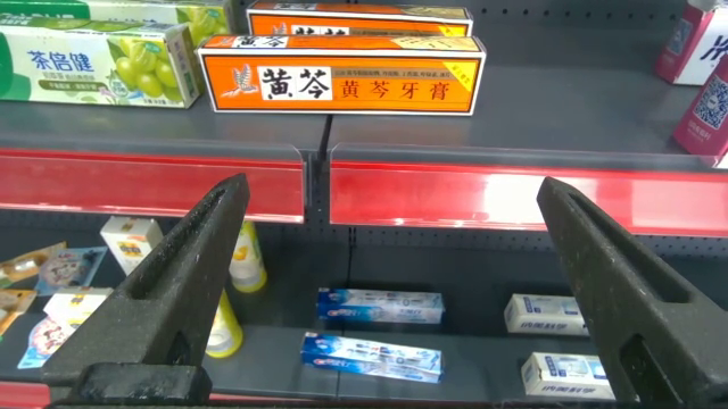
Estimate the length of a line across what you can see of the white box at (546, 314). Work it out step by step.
Physical span ≈ 6.1 cm
Edges: (546, 332), (547, 295)
Apparent span = √((547 − 546)² + (332 − 295)²) = 37 px
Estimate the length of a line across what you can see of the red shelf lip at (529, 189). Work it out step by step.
Physical span ≈ 4.2 cm
Edges: (528, 229), (530, 167)
Apparent span = √((530 − 528)² + (229 − 167)²) = 62 px
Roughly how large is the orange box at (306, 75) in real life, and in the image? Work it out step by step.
Physical span ≈ 18.9 cm
Edges: (205, 75), (480, 75)
Apparent span = 480 − 205 = 275 px
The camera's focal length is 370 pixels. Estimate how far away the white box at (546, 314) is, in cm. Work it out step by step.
Distance from the camera = focal length × physical span ÷ apparent span = 370 × 6.1 ÷ 37 = 61.0 cm
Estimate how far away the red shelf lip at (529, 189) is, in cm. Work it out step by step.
Distance from the camera = focal length × physical span ÷ apparent span = 370 × 4.2 ÷ 62 = 25.1 cm
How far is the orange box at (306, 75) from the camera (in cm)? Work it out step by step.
Distance from the camera = focal length × physical span ÷ apparent span = 370 × 18.9 ÷ 275 = 25.4 cm
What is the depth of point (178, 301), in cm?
8.0
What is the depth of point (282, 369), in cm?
56.1
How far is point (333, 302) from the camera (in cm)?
61.3
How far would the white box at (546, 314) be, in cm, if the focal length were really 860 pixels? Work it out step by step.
Distance from the camera = focal length × physical span ÷ apparent span = 860 × 6.1 ÷ 37 = 141.8 cm
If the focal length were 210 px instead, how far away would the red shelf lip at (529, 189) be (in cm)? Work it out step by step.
Distance from the camera = focal length × physical span ÷ apparent span = 210 × 4.2 ÷ 62 = 14.2 cm
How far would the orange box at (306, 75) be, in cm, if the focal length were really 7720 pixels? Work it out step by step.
Distance from the camera = focal length × physical span ÷ apparent span = 7720 × 18.9 ÷ 275 = 530.6 cm
